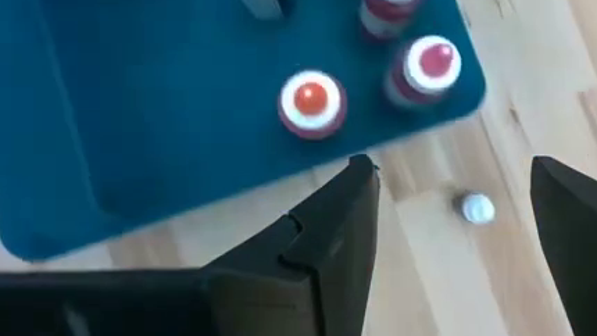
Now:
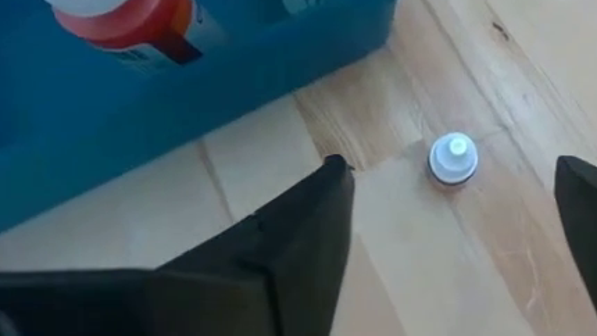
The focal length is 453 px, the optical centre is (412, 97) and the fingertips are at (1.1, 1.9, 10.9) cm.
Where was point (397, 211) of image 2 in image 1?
[433, 230]
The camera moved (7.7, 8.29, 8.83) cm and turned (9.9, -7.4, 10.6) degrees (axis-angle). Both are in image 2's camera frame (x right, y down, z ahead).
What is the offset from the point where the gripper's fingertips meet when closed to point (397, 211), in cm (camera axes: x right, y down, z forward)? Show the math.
Same point in image 1: (433, 230)
Lens distortion: small
With the camera's turn undone = (433, 230) rotated by (-9.9, 7.4, -10.6) degrees = (530, 311)
Disparity in x = 530 - 397 = 133 px
Pixels from centre = 530 - 412 = 118 px
Depth = (focal length * move right - pixels from centre * move ahead) / disparity = (453 * 7.7 - 118 * 8.83) / 133 = (3488.1 - 1041.94) / 133 = 2446.16 / 133 = 18.4 cm
Right of the camera = (x - centre x) * depth / focal length = (397 - 412) * 18.4 / 453 = -0.6 cm
Down from the camera = (y - centre y) * depth / focal length = (211 - 97) * 18.4 / 453 = 4.6 cm
Offset = (right, down, depth) - fingertips = (-0.6, 4.6, 18.4) - (1.1, 1.9, 10.9) = (-1.7, 2.7, 7.5) cm
Between the fingers? no
